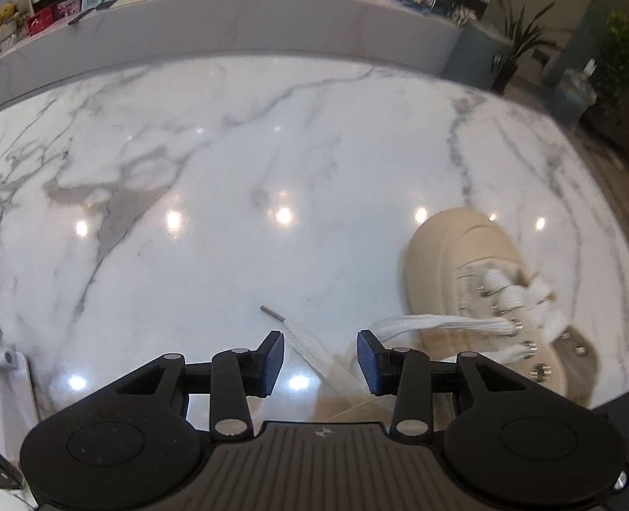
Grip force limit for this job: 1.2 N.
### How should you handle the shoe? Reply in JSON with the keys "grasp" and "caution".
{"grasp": "close gently on a firm edge of the shoe", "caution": "keep the loose lace from snagging in the jaws"}

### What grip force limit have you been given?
The grip force limit is 1.2 N.

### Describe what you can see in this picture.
A beige shoe with loose white laces lies on a shiny white marble-look table, with a black two-jaw gripper in the foreground and plants in the background.

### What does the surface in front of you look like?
It is a glossy white marble-look surface with grey veins and reflections of lights.

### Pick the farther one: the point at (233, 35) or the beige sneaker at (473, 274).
The point at (233, 35).

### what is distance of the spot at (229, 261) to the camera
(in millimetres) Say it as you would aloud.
Two hundred twenty-two millimetres.

